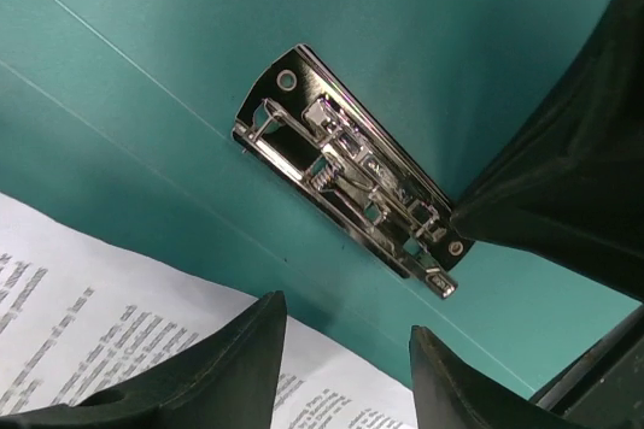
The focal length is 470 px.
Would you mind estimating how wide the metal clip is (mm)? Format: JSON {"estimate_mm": 32}
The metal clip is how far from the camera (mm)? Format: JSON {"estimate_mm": 142}
